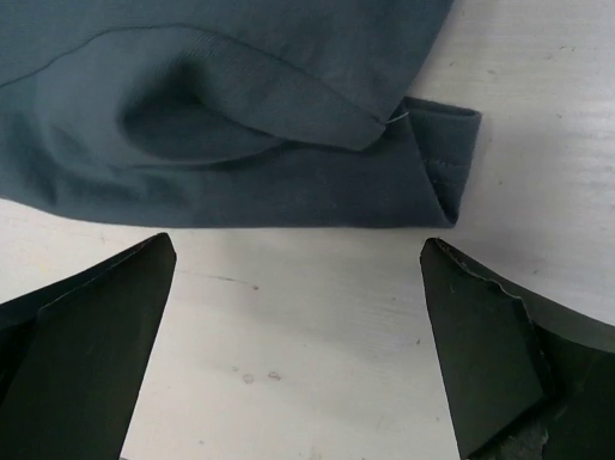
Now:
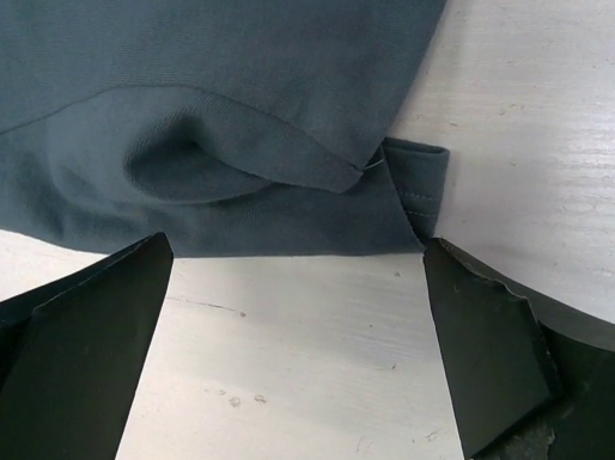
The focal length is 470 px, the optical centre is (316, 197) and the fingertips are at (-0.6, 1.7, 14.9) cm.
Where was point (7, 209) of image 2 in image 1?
out of view
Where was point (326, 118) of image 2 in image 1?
[344, 64]
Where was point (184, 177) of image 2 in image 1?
[185, 134]
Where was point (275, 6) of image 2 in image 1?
out of view
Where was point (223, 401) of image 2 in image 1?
[235, 377]
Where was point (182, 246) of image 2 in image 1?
[185, 216]
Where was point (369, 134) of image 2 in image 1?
[392, 82]
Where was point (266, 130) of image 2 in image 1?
[276, 78]
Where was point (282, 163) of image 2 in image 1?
[295, 116]
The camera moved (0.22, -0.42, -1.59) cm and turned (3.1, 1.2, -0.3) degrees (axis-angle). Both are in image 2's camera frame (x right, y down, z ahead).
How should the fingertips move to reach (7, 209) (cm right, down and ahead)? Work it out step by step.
In image 1: out of view, so can't triangulate
Estimated depth ≈ 19.5 cm
Right of the camera ≈ -13.0 cm
Down from the camera ≈ 0.5 cm
From the fingertips = (right, down, depth) - fingertips = (-13.0, 0.5, 19.5) - (-0.6, 1.7, 14.9) = (-12.4, -1.2, 4.6) cm
Between the fingers? no
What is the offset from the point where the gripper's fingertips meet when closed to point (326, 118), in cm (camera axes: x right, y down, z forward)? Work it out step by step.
In image 1: (344, 64)
Lens distortion: small
With the camera's turn undone = (344, 64) rotated by (-3.1, -1.2, 0.3) degrees = (334, 91)
Parallax in y = 91 - 118 = -27 px
Pixels from centre = 91 - 197 = -106 px
Depth = (focal length * move down - pixels from centre * move ahead) / parallax = (470 * (-0.42) - (-106) * (-1.59)) / (-27) = (-197.4 - 168.54) / (-27) = -365.94 / (-27) = 13.6 cm
Right of the camera = (x - centre x) * depth / focal length = (326 - 316) * 13.6 / 470 = 0.3 cm
Down from the camera = (y - centre y) * depth / focal length = (118 - 197) * 13.6 / 470 = -2.3 cm
From the fingertips = (right, down, depth) - fingertips = (0.3, -2.3, 13.6) - (-0.6, 1.7, 14.9) = (0.9, -4.0, -1.3) cm
Between the fingers? no
